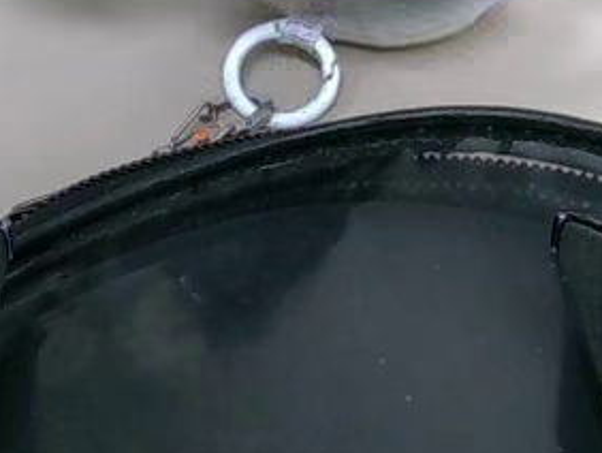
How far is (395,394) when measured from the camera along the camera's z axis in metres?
0.103

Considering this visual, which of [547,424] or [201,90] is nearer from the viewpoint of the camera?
[547,424]

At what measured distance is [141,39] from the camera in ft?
0.510

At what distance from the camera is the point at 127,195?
0.106m

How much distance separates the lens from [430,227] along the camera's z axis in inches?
4.58

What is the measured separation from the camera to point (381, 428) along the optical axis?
0.100 metres

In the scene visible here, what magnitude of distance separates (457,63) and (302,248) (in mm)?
56

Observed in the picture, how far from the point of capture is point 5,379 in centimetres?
9.9

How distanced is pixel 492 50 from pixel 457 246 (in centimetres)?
5.2

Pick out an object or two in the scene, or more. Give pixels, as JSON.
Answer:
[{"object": "metal ring", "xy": [282, 75]}]

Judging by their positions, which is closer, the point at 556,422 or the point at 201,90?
the point at 556,422

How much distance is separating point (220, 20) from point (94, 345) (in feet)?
0.257

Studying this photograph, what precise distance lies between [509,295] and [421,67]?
0.174 ft

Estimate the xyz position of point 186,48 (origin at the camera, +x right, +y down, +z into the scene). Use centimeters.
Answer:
(-2.1, -3.3, 15.4)

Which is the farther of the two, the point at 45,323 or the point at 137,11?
the point at 137,11

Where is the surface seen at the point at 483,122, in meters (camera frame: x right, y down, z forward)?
(0.025, -0.014, 0.120)

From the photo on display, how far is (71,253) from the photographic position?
0.105m

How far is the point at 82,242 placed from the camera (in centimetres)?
10.6
